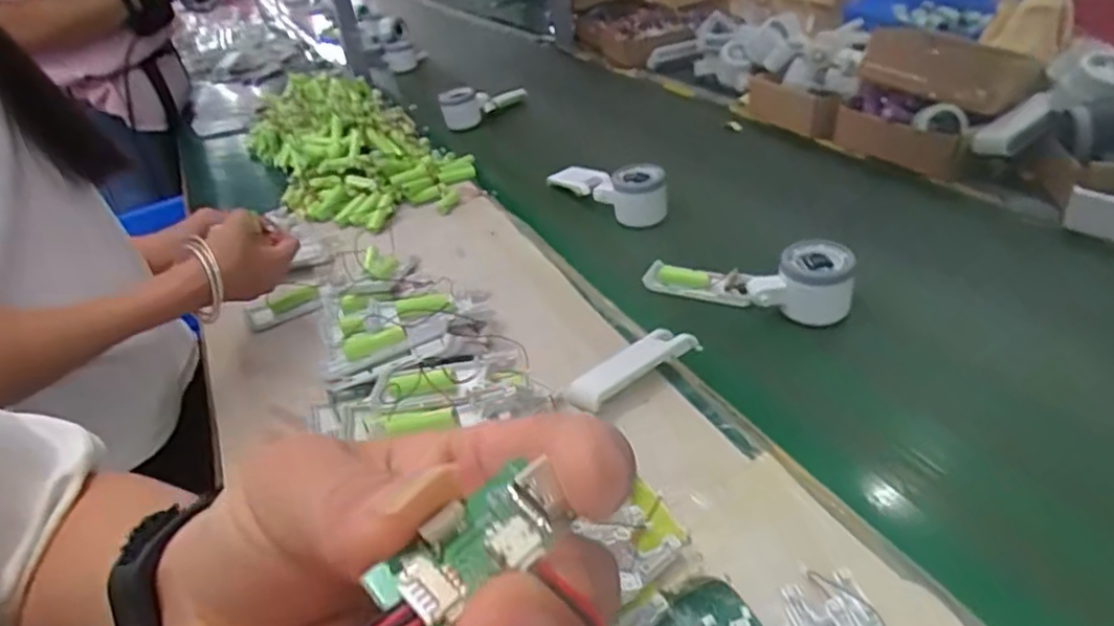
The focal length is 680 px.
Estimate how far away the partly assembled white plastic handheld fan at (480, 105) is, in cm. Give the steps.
Edges: (441, 113), (527, 91)
Actual span: about 14.8 cm
Apparent span = sqrt((527 - 441)^2 + (113 - 91)^2) = 89 px
Distance = focal length * actual span / apparent span = 680 * 14.8 / 89 = 113.1 cm
